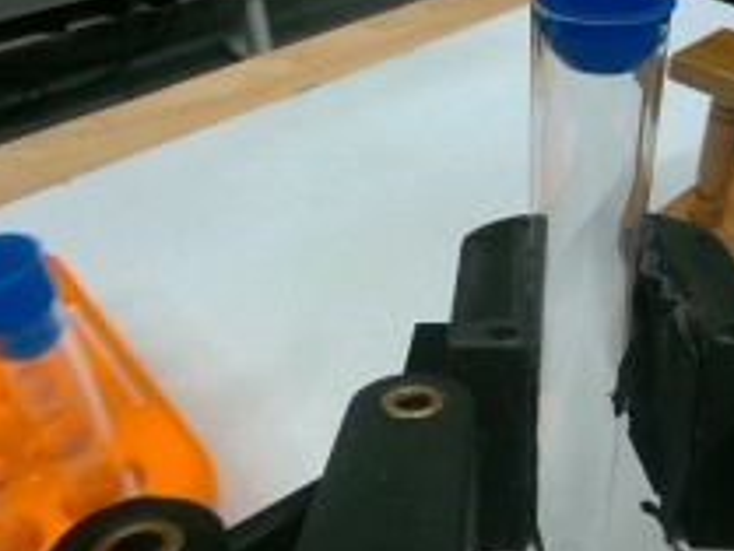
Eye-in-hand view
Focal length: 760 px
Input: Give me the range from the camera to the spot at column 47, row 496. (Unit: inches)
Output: 7.3
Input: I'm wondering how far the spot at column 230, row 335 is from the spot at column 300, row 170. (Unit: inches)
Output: 4.3
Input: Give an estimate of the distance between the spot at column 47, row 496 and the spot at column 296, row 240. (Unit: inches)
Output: 6.3
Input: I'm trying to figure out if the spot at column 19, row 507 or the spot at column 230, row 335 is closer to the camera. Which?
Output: spot at column 19, row 507
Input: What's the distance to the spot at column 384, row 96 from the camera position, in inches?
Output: 16.4
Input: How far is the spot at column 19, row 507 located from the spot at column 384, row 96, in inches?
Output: 11.4
